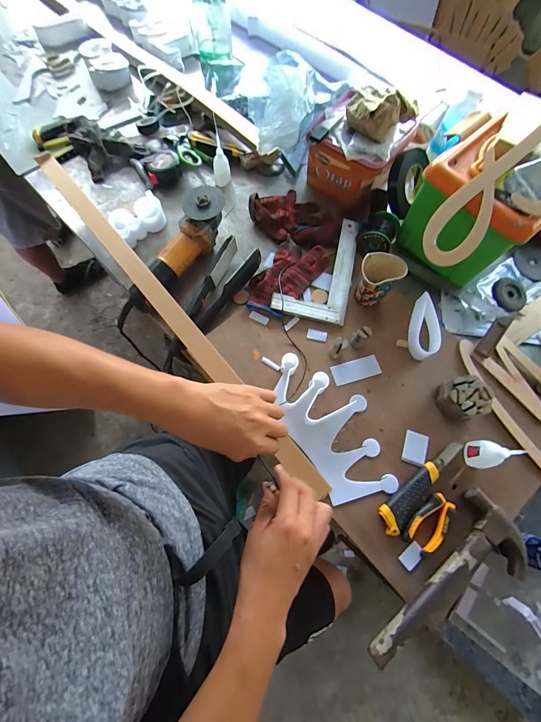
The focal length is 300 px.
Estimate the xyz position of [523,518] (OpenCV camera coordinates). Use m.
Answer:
(0.561, 0.349, 0.666)

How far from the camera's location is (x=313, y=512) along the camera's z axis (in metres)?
0.374

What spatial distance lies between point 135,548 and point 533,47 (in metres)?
2.115

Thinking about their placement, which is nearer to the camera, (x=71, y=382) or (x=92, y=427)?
(x=71, y=382)

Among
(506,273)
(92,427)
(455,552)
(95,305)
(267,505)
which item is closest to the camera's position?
(267,505)

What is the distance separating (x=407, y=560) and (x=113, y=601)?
41.8cm

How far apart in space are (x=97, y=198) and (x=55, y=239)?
544mm

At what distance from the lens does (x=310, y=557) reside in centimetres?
33.8

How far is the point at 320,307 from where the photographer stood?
0.606 m

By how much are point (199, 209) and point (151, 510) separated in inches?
21.55

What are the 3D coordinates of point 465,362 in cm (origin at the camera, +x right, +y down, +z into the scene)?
(37.4, 0.3, 57.5)

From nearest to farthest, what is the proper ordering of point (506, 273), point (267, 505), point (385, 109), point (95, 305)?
point (267, 505) < point (385, 109) < point (506, 273) < point (95, 305)

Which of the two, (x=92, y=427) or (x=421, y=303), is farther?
(x=92, y=427)

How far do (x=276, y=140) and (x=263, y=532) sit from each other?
0.692m

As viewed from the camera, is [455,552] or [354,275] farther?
[354,275]

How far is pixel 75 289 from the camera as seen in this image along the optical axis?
1.414m

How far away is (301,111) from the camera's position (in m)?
0.579

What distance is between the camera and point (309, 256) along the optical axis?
0.643m

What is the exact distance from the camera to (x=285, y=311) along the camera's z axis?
59.8 centimetres

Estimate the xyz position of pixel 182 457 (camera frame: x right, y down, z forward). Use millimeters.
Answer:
(-148, 162, 507)

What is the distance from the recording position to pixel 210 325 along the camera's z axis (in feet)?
1.954

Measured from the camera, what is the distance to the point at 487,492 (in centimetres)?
49.6

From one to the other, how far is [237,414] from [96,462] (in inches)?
11.88
